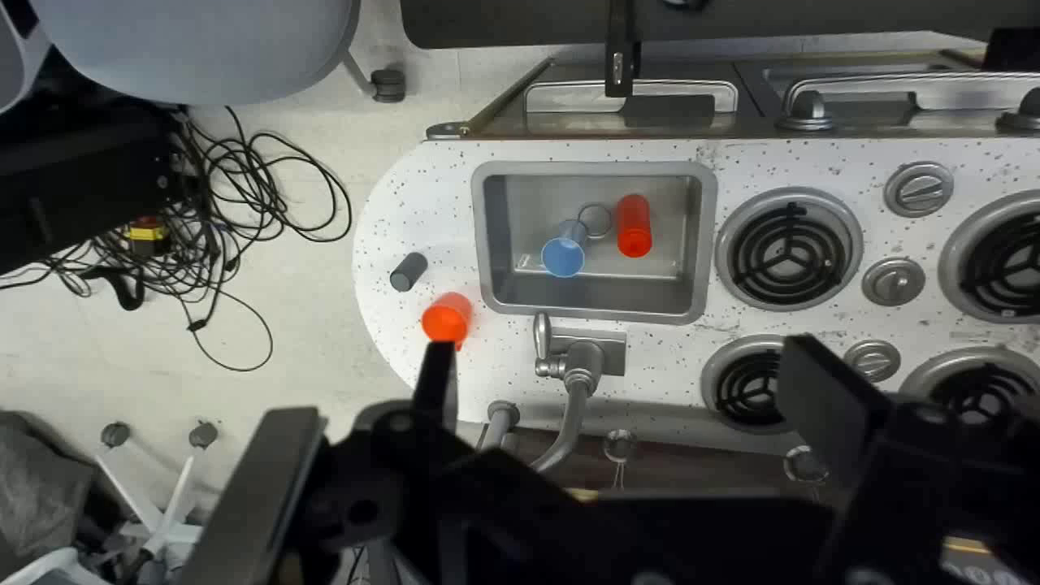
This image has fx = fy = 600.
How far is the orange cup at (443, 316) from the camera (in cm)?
68.9
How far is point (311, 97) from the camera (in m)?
1.214
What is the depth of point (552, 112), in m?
0.699
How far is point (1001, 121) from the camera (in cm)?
52.7
